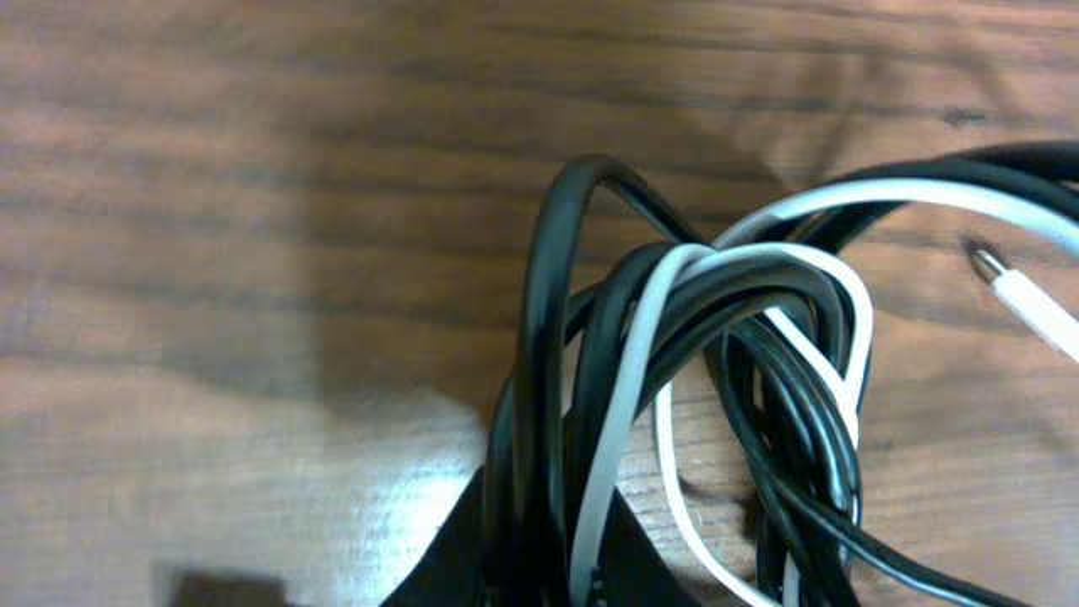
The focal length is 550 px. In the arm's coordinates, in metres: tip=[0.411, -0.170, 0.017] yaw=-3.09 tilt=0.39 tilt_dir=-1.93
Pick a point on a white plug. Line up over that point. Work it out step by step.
White plug: at (1029, 304)
Where the gripper would land: (537, 498)
Offset right in the image ≈ 0.122 m
Offset up in the image ≈ 0.031 m
Image right, in the arm's axes = (cos(yaw), sin(yaw)) = (cos(-3.09), sin(-3.09)) = (-0.999, -0.052)
Image up, in the arm's axes = (-sin(yaw), cos(yaw)) = (0.052, -0.999)
Move = offset right * image right + offset up * image up = 0.122 * (-0.999, -0.052) + 0.031 * (0.052, -0.999) = (-0.120, -0.037) m
Target = tip + move = (0.411, -0.170) + (-0.120, -0.037) = (0.291, -0.207) m
Distance to move = sqrt((-0.120)^2 + (-0.037)^2) = 0.126 m
Lined up to begin with (within 0.02 m)? 0.126 >= 0.02, so no
